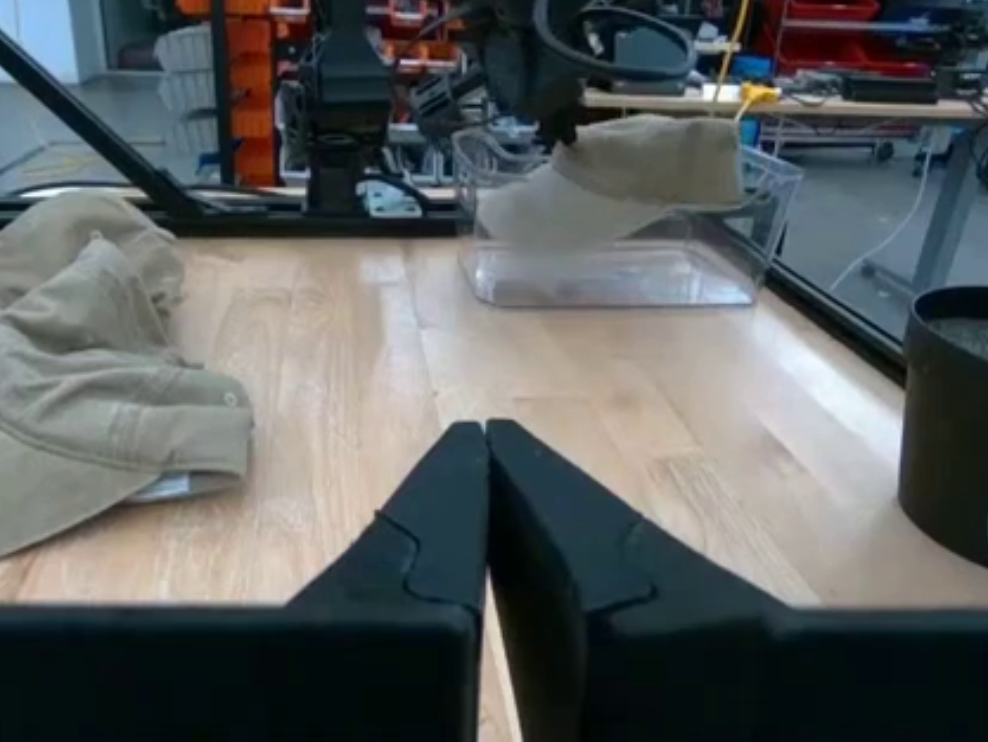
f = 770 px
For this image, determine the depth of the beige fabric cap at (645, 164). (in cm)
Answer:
55.2 centimetres
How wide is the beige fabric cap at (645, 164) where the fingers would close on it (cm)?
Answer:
8.5 centimetres
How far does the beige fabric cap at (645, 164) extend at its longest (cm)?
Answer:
19.2 centimetres
